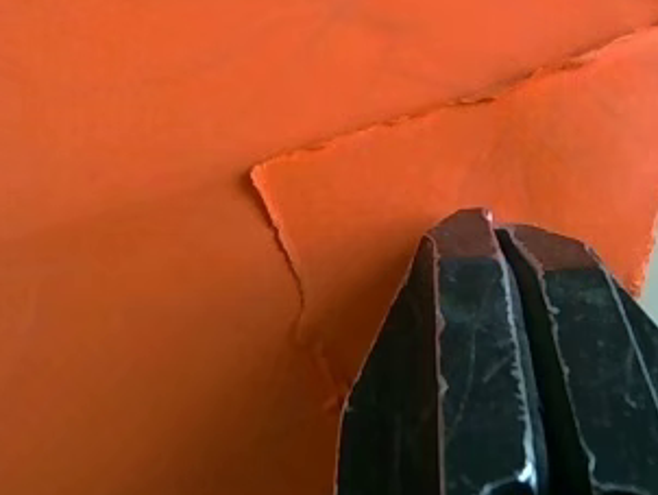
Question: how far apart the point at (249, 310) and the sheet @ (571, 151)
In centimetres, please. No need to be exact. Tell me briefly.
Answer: Best guess: 5 cm.

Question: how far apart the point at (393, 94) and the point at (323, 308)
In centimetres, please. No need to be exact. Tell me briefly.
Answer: Best guess: 3 cm.

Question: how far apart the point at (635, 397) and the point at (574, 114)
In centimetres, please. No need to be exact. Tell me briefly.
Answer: Best guess: 6 cm.

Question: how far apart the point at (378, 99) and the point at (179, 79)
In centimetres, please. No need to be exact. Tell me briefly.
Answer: Best guess: 3 cm.

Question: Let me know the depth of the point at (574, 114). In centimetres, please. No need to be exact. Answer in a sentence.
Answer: Its depth is about 11 cm.

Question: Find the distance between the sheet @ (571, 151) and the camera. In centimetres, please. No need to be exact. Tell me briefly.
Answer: 11 cm or so.

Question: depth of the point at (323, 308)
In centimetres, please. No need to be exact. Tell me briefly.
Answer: 10 cm or so.

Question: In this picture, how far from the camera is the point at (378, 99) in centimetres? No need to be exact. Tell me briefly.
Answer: Somewhere near 11 cm.

